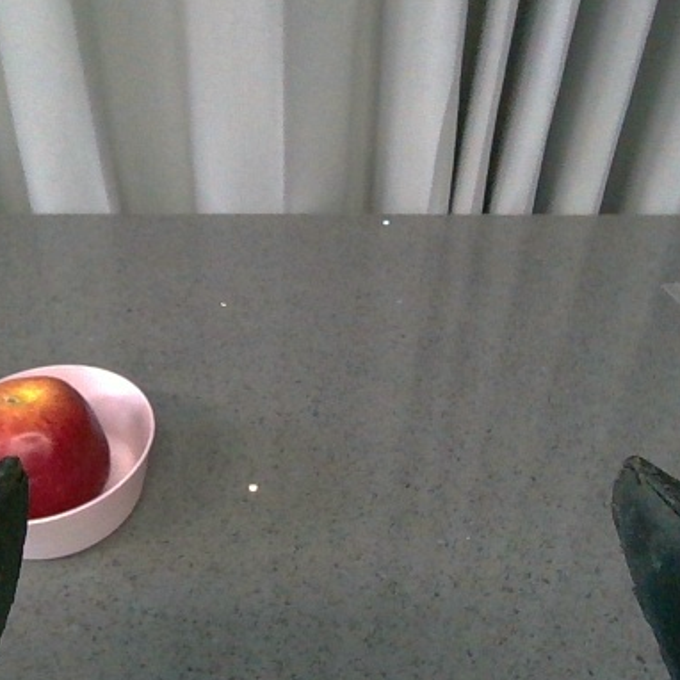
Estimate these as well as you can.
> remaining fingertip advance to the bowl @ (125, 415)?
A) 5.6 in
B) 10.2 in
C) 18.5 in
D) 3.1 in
B
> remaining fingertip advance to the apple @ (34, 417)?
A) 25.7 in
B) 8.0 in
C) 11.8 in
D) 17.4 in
B
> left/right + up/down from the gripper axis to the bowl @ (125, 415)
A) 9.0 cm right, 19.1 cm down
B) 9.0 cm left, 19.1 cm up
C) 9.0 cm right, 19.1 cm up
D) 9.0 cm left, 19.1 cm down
D
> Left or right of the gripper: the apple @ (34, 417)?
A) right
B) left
B
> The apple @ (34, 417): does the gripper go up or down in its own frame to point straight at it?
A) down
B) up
A
